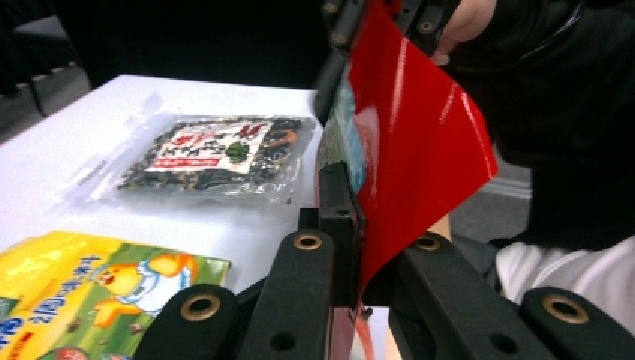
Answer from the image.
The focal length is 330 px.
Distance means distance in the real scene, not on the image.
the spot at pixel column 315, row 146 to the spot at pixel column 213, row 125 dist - 12.8cm.
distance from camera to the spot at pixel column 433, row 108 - 6.7cm.
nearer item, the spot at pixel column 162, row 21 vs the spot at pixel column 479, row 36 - The spot at pixel column 479, row 36.
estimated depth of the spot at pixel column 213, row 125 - 40.1cm.
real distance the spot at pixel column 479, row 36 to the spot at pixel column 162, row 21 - 101.1cm.
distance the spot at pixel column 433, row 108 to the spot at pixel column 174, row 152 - 34.5cm.
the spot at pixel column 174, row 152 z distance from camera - 35.9cm.
